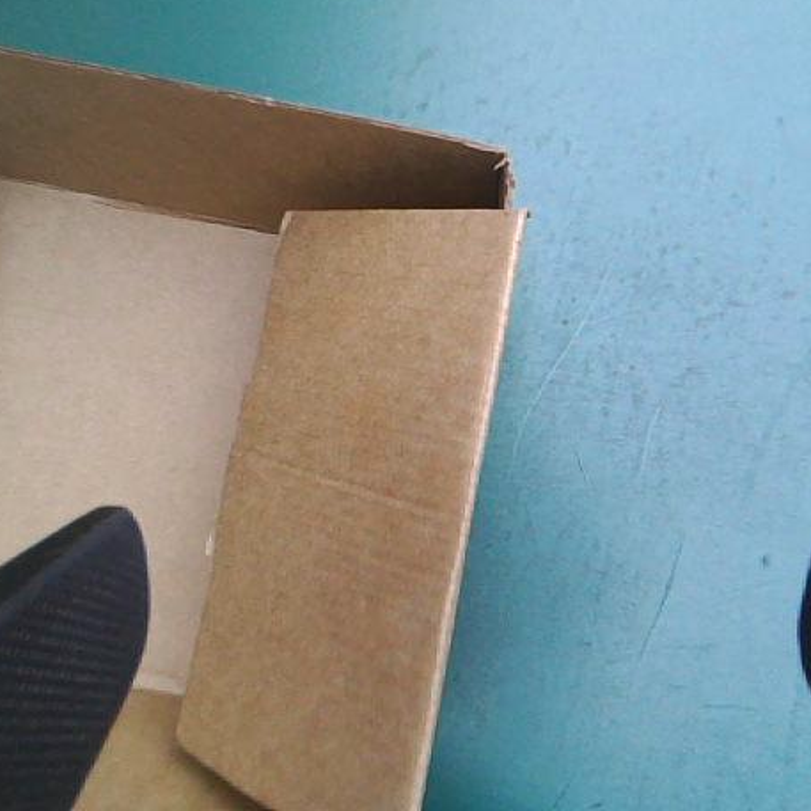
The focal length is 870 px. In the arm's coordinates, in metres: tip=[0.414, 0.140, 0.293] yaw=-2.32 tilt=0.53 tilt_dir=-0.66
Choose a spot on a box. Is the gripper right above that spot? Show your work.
Box: at (366, 421)
Spot straight below the gripper: (496, 522)
Error right in the image ≈ -0.034 m
Error up in the image ≈ 0.030 m
Image right, in the arm's axes = (cos(yaw), sin(yaw)) = (cos(-2.32), sin(-2.32)) = (-0.681, -0.732)
Image up, in the arm's axes = (-sin(yaw), cos(yaw)) = (0.732, -0.681)
Move = error right × image right + error up × image up = -0.034 × (-0.681, -0.732) + 0.030 × (0.732, -0.681) = (0.045, 0.004) m
Target = tip + move = (0.414, 0.140) + (0.045, 0.004) = (0.459, 0.144) m
Distance to move = √(0.045² + 0.004²) = 0.045 m
Lined up (within 0.02 m)? 0.045 ≥ 0.02, so no
